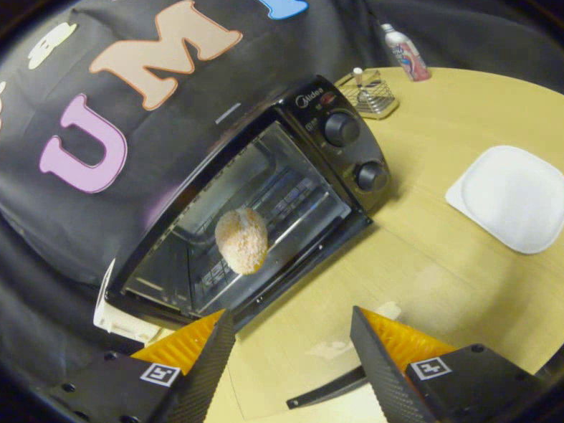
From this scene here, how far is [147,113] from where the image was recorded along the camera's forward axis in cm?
51.6

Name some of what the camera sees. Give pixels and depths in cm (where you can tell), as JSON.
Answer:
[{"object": "lowered glass door", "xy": [316, 380]}, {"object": "toaster oven", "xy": [259, 201]}, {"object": "bread", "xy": [241, 240], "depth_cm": 22.2}]

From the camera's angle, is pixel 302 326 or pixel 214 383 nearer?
pixel 214 383

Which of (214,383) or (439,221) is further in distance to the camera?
(439,221)

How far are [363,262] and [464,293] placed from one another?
0.120m

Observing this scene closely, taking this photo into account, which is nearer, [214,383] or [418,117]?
[214,383]

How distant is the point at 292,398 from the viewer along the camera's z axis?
0.177m

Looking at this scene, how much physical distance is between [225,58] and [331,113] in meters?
0.547

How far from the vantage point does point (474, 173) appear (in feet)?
0.662

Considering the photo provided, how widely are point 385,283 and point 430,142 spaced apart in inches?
9.49

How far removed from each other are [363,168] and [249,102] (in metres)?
0.519

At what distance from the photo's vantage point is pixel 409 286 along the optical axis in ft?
0.634

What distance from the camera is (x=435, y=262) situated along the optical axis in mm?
189

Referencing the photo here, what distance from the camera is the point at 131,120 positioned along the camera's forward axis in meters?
0.508

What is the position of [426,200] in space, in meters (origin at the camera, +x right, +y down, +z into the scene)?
(0.168, -0.017, 0.238)

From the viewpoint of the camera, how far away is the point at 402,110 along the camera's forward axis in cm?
36.7

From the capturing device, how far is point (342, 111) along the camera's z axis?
0.183 m

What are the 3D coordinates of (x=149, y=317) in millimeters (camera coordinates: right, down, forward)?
(-156, 137, 214)
